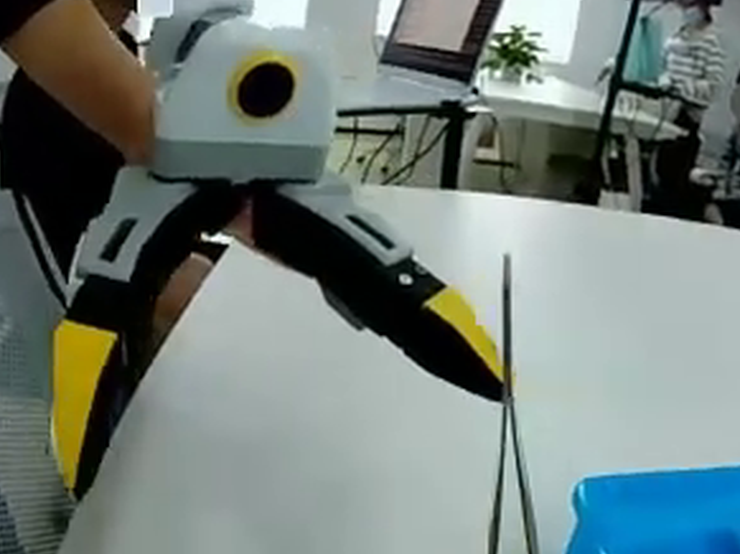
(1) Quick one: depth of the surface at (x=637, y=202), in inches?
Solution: I'd estimate 85.1 inches.
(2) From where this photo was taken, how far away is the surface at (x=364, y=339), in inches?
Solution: Depth: 15.9 inches.
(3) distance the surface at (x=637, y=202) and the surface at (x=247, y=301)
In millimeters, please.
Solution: It comes to 2161 millimeters.
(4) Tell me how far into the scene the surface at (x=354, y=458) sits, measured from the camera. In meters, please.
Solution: It's about 0.293 meters away.
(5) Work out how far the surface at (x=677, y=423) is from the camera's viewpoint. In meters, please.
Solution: That's 0.314 meters.
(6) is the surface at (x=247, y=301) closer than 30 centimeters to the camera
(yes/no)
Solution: no
